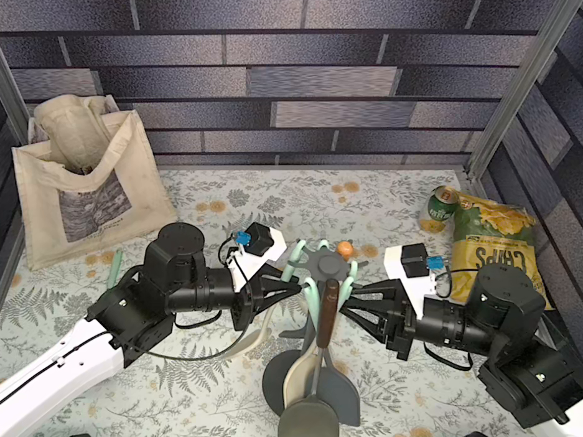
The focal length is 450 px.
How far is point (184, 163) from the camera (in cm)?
127.3
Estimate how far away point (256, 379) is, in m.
0.876
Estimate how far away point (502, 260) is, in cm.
97.4
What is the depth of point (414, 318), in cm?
55.4
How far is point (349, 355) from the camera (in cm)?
90.8
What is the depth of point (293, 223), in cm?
112.3
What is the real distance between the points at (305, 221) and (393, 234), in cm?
21.4
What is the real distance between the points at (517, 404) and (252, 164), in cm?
89.6
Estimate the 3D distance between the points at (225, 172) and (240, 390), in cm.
58.2
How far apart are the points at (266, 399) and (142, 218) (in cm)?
49.8
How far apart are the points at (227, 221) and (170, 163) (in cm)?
27.2
